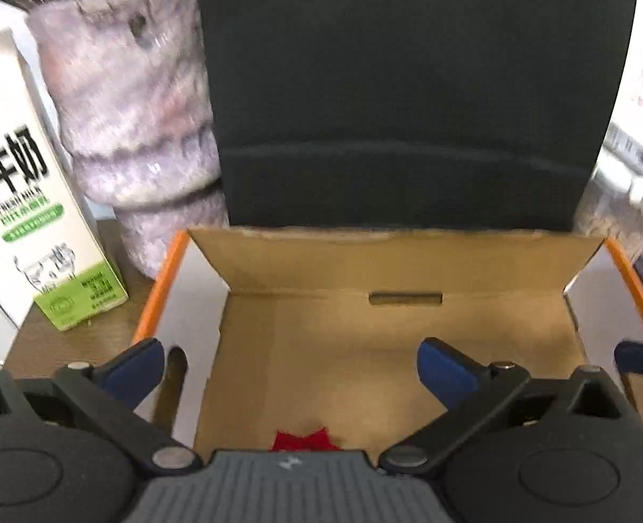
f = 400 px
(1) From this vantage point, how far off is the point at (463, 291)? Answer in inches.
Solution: 11.9 in.
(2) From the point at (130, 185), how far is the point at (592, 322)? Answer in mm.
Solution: 351 mm.
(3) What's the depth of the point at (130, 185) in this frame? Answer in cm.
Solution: 23.0 cm.
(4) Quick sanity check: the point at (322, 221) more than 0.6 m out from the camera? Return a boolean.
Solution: False
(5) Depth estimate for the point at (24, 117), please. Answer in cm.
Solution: 17.6 cm.
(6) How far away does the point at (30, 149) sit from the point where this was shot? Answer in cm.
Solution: 19.0 cm.
